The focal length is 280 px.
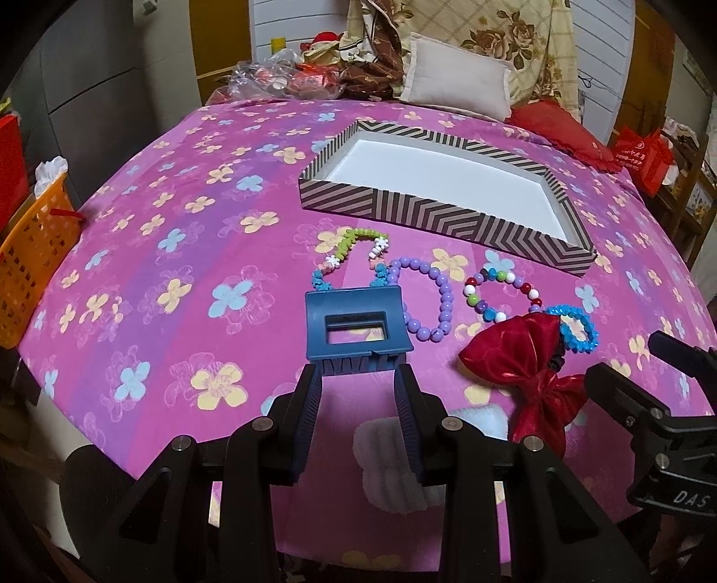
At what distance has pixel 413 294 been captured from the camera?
0.218 meters

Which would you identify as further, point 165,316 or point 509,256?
point 509,256

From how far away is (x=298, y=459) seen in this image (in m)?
0.073

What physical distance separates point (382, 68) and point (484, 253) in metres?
0.876

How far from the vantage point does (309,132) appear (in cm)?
44.9

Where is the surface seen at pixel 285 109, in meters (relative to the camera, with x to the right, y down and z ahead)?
(-0.195, -0.507, 0.583)

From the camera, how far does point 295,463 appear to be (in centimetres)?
6.9

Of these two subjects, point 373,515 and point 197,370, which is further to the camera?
point 197,370

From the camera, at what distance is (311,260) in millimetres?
238

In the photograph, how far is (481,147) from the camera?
0.362 metres

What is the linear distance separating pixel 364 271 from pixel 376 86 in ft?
2.813

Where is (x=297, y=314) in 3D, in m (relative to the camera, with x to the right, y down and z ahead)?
(-0.046, 0.010, 0.204)

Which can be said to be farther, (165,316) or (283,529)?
(165,316)

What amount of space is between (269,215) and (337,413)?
0.217m

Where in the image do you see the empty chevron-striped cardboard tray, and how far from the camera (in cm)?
(453, 219), 24.3 cm

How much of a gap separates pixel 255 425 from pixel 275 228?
0.744 ft

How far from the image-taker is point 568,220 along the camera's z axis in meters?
0.274

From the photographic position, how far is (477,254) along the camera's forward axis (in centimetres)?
25.0
